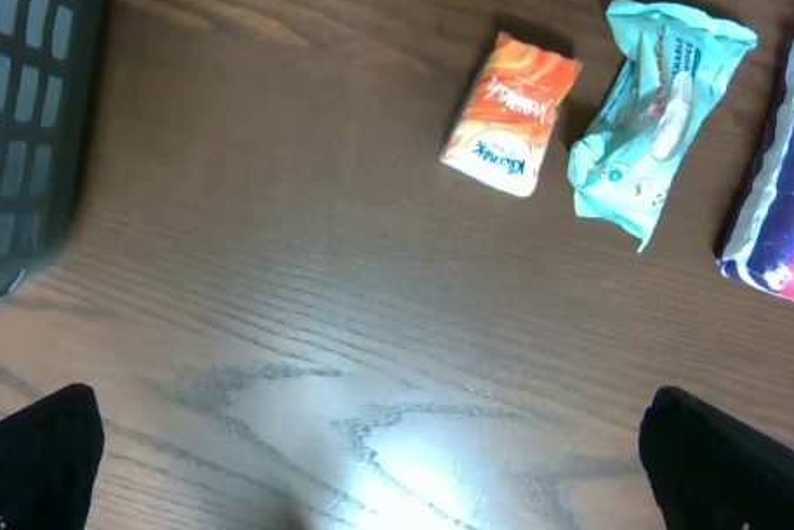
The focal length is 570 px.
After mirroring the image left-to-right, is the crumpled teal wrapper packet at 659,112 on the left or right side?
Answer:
Left
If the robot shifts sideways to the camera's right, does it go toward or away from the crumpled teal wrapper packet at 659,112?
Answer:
Toward
